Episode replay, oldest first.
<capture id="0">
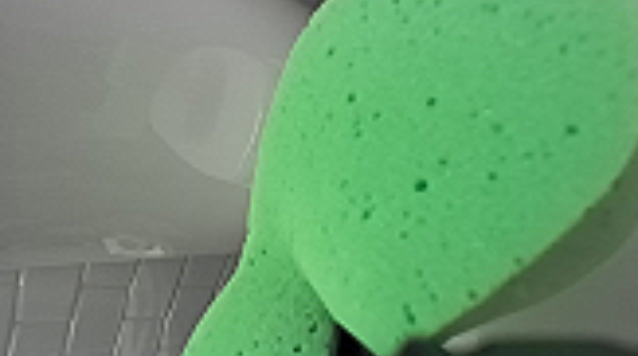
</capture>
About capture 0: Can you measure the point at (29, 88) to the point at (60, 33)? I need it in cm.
about 4.6 cm
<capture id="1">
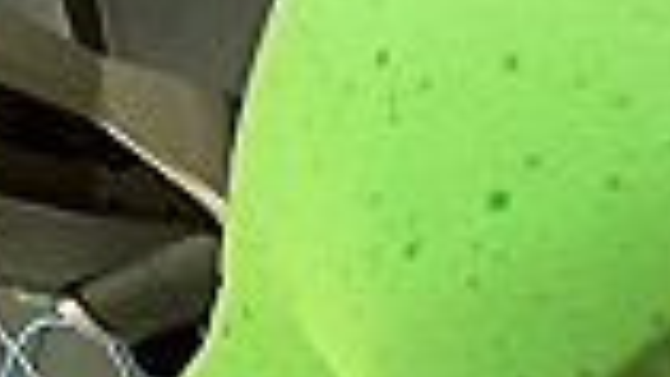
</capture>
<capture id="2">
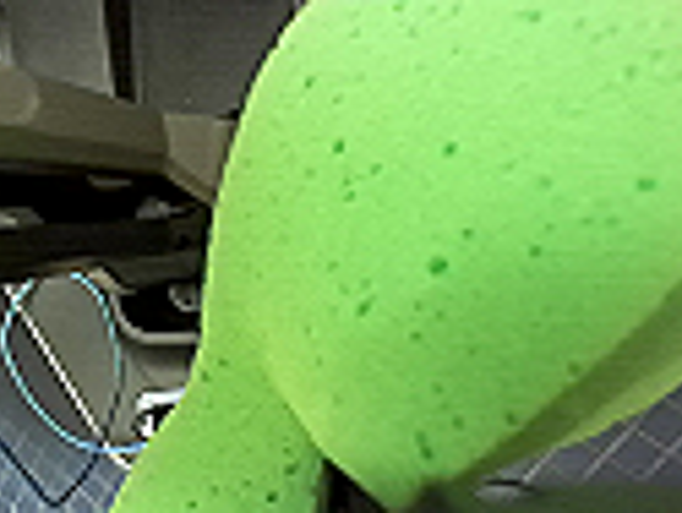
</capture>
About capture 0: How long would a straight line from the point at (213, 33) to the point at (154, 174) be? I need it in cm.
about 14.0 cm
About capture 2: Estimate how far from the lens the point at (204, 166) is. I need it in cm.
about 24.7 cm
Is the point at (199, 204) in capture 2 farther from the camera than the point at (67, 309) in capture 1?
no
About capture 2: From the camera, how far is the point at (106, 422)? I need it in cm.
about 44.5 cm
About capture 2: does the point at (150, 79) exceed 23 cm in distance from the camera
yes
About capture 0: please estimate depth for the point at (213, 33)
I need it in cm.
about 30.9 cm
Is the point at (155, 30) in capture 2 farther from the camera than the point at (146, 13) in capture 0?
yes
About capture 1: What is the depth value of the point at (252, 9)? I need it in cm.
about 43.0 cm
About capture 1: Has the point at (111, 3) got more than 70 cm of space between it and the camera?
no
